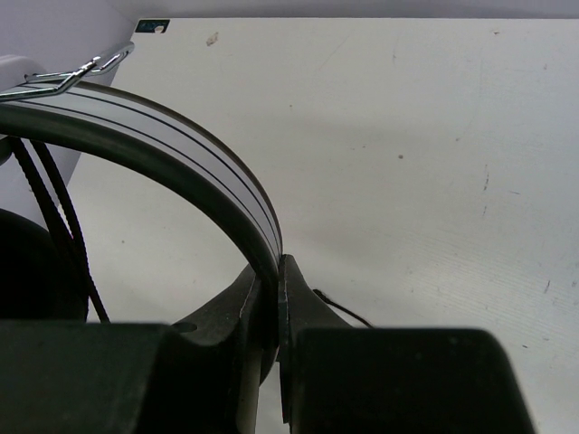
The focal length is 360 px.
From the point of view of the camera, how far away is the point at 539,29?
44.8 centimetres

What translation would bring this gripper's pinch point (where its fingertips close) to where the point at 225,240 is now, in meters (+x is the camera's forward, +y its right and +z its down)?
(0.434, -0.099, 0.012)

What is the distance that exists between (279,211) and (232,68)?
0.31 metres

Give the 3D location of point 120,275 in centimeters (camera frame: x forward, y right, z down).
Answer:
(66.8, -32.0, 10.0)

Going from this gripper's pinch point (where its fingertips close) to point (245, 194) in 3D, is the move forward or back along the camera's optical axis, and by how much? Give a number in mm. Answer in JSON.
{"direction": "back", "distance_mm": 35}

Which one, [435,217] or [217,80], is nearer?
[435,217]

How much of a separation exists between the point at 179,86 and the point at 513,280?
2.216ft

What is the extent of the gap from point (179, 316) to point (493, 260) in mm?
469

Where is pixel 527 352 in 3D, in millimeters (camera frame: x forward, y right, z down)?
(376, 256, 140)

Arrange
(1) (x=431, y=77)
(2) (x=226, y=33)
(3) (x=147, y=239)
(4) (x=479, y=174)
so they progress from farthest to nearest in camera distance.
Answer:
(2) (x=226, y=33)
(3) (x=147, y=239)
(1) (x=431, y=77)
(4) (x=479, y=174)

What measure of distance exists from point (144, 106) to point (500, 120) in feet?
1.53

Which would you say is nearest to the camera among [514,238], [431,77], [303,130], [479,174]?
[514,238]

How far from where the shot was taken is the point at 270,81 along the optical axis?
2.041ft

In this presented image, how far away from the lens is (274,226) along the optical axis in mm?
130

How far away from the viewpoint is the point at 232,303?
0.09m

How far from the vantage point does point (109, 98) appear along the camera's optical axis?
104 mm

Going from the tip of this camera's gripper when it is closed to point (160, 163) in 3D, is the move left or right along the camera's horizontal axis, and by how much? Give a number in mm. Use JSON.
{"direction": "left", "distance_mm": 28}

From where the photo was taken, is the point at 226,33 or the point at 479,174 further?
the point at 226,33

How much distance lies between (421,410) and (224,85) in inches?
27.91

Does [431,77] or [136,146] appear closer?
[136,146]

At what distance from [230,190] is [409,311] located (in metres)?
0.39

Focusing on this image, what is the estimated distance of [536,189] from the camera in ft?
1.34

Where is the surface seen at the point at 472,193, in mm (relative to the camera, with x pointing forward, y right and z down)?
(438, 227, -37)

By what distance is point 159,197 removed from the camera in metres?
0.67

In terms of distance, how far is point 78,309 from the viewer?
0.553 feet

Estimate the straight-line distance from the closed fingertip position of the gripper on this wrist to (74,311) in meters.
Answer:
0.10

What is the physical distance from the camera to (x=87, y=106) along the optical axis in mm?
96
